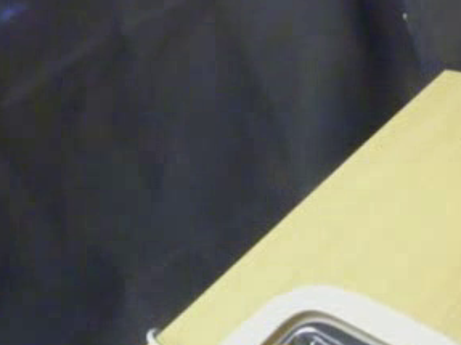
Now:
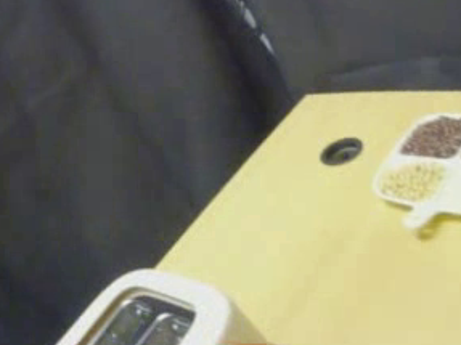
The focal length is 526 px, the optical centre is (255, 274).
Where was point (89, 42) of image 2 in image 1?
out of view
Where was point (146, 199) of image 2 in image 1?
[242, 154]
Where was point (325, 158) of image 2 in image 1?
out of view
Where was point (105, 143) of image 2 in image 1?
[208, 82]
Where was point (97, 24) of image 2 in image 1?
out of view
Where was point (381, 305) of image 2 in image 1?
out of view
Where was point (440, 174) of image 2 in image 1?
out of view
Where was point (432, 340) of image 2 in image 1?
out of view
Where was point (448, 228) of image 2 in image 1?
out of view
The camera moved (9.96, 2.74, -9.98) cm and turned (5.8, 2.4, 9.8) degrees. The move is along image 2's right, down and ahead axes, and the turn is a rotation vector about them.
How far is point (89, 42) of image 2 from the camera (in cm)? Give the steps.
In image 1: out of view, so can't triangulate
Depth ≈ 70.0 cm
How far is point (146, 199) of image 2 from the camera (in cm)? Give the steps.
In image 1: (242, 154)
Lens distortion: too large to triangulate
Depth ≈ 82.4 cm
